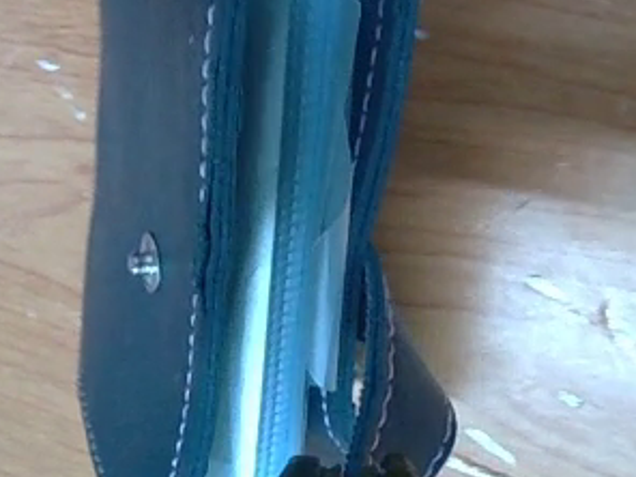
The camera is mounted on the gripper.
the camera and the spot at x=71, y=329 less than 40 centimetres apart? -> yes
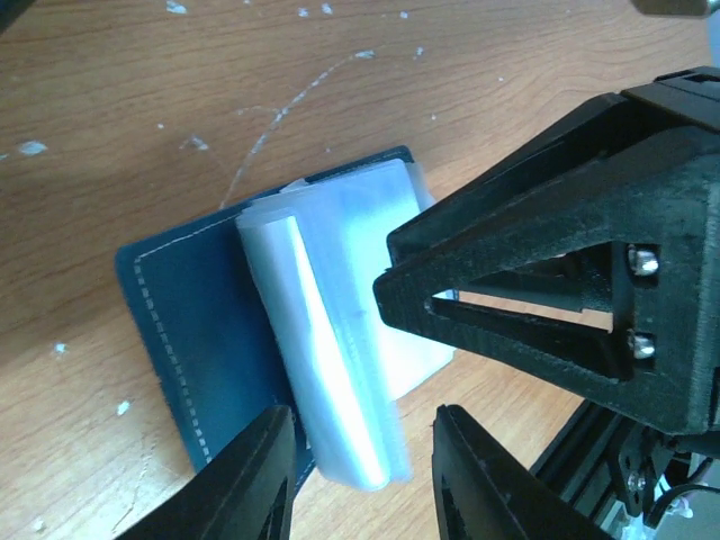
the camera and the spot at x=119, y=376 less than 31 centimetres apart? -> yes
